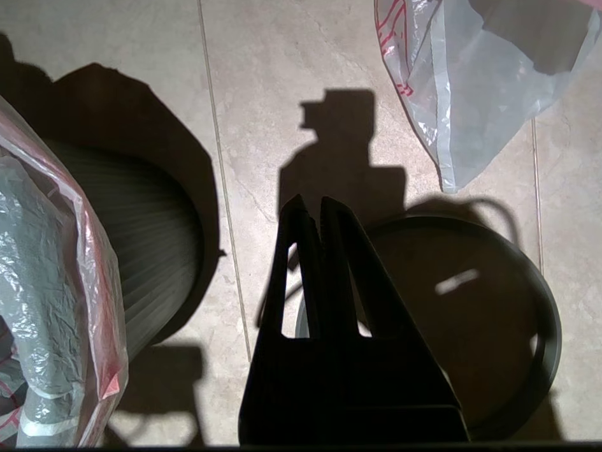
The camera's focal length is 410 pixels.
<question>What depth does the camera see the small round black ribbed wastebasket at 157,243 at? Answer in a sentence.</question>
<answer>It's roughly 33.3 cm from the lens.</answer>
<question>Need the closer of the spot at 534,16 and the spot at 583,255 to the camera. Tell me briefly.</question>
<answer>The spot at 534,16, by the look of it.</answer>
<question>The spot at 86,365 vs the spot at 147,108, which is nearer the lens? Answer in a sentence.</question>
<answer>I'd say the spot at 86,365.</answer>
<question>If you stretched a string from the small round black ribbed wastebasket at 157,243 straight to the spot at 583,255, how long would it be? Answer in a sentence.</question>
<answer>The distance is about 39.6 cm.</answer>
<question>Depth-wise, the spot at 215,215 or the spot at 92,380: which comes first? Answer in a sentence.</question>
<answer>The closer one is the spot at 92,380.</answer>
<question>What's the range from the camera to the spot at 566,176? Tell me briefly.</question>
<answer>Close to 39.2 cm.</answer>
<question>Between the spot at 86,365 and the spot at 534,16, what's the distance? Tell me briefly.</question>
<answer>Just about 36.1 cm.</answer>
